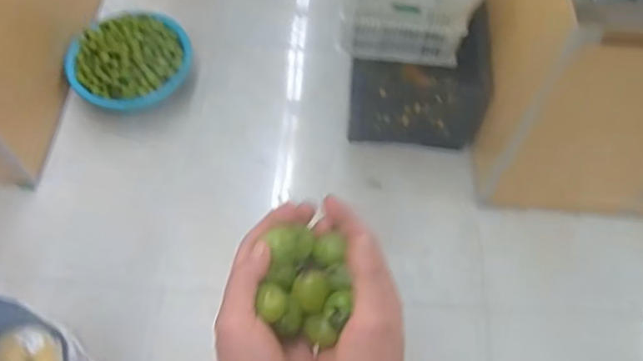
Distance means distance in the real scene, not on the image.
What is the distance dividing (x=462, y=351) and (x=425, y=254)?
0.277 m

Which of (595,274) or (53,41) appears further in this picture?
(53,41)

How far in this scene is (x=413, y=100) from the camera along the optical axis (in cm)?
153.1

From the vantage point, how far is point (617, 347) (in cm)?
134.6

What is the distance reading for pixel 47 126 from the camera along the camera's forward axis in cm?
162.6

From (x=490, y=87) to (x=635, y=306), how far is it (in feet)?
2.041

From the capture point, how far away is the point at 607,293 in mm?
1399

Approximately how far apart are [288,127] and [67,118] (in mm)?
624

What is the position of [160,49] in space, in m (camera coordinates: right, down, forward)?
(-0.454, -0.372, 1.640)

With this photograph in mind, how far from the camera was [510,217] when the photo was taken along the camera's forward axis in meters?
1.507

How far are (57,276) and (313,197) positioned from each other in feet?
2.168

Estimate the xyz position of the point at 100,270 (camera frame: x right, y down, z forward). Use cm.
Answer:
(-55.0, 22.1, 149.4)

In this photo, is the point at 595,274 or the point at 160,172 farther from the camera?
the point at 160,172

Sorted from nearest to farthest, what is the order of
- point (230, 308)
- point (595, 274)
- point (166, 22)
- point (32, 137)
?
1. point (230, 308)
2. point (595, 274)
3. point (32, 137)
4. point (166, 22)

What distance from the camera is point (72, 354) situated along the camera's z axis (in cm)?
129.6

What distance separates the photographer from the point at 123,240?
1538 millimetres

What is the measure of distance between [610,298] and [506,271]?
24.1 centimetres

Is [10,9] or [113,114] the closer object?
[10,9]

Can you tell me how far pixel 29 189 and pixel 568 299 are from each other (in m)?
1.398

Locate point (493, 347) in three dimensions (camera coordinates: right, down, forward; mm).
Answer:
(399, 383, 1377)

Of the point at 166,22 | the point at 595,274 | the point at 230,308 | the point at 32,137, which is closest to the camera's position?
the point at 230,308

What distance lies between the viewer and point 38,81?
1.584m

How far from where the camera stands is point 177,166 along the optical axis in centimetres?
163.4
